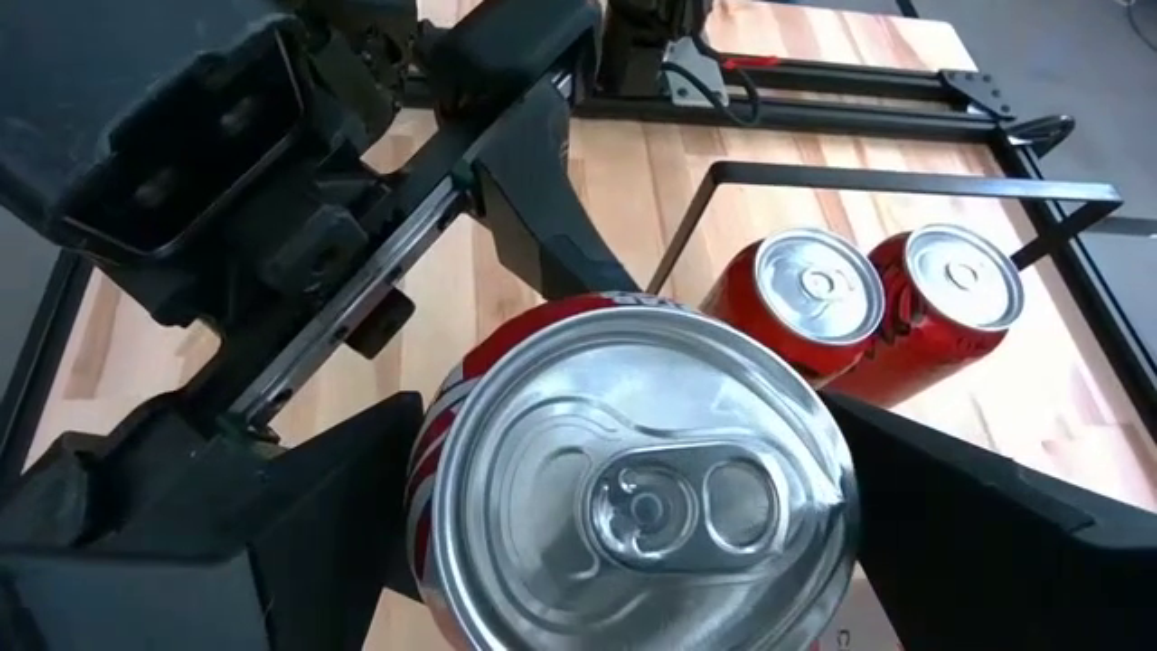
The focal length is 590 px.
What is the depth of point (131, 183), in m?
0.093
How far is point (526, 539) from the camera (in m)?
0.077
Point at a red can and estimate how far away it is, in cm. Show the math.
Location: (798, 292)
Edges: (740, 253), (870, 342)
Apparent size = √((870 - 740)² + (342 - 253)²) = 158 px
Real size ≈ 5.8 cm
Distance = focal length × real size / apparent size = 590 × 5.8 / 158 = 21.7 cm
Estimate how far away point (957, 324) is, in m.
0.231
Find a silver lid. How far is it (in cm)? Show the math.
Location: (648, 516)
Edges: (440, 479), (852, 479)
Apparent size = 852 - 440 = 412 px
Real size ≈ 5.9 cm
Distance = focal length × real size / apparent size = 590 × 5.9 / 412 = 8.4 cm
